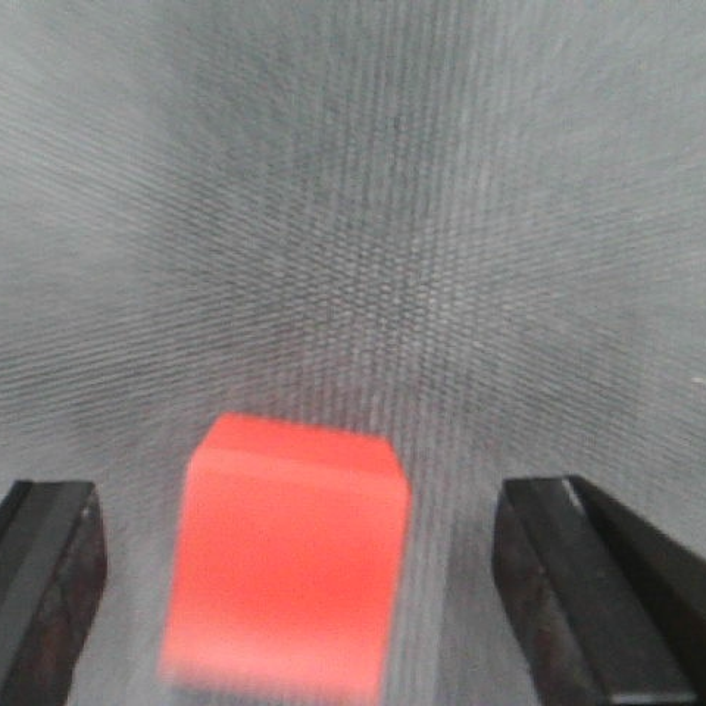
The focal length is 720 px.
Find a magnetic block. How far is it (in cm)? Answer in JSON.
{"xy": [296, 511], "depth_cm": 10.3}
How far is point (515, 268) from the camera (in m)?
0.135
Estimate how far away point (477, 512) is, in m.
0.138
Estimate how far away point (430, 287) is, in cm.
13.5
